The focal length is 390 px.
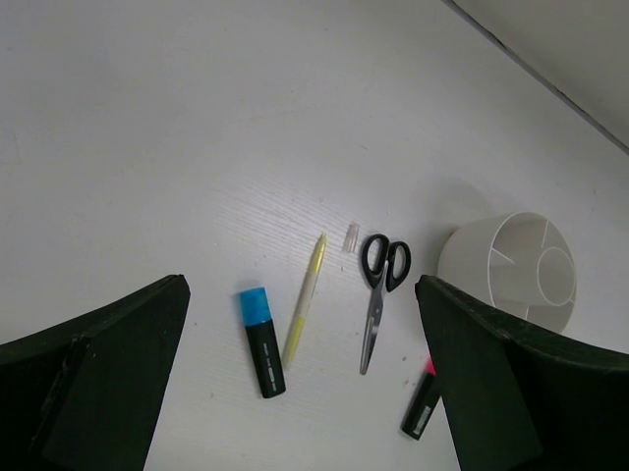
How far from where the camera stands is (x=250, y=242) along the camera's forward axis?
38.5 centimetres

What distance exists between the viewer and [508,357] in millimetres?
81

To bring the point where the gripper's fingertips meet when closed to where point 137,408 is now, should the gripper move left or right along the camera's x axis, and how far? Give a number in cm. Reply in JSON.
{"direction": "left", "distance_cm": 4.6}

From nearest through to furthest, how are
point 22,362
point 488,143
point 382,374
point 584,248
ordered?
point 22,362 < point 382,374 < point 488,143 < point 584,248

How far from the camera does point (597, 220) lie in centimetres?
64.2

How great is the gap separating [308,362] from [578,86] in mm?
634

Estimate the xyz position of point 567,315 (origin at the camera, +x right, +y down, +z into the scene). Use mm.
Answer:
(288, 86, 438)

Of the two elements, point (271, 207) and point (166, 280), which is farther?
point (271, 207)

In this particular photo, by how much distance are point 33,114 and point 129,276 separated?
15.6 centimetres

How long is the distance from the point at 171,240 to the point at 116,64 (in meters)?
0.170

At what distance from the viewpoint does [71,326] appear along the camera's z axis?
94 mm

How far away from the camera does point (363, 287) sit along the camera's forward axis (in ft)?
1.422

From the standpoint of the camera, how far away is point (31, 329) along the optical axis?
0.301 metres

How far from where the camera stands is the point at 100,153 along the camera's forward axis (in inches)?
13.24

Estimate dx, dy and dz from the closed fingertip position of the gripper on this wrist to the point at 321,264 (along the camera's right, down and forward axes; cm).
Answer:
(1.1, 0.9, 26.5)

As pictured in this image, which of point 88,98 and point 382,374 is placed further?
point 382,374

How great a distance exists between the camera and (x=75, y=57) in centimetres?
33.6

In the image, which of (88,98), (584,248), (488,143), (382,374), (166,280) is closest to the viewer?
(166,280)

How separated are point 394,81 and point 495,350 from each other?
0.465m

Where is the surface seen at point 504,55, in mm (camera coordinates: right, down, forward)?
(289, -287, 588)

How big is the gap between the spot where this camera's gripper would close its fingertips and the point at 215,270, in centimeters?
23.6

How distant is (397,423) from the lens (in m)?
0.432

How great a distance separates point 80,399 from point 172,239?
285mm

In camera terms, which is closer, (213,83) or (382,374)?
(213,83)

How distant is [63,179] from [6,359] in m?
0.306

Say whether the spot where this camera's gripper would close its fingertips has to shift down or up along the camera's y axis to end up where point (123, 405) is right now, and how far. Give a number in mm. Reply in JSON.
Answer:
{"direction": "down", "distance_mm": 28}

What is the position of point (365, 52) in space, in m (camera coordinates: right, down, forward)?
(0.059, -0.234, 0.473)
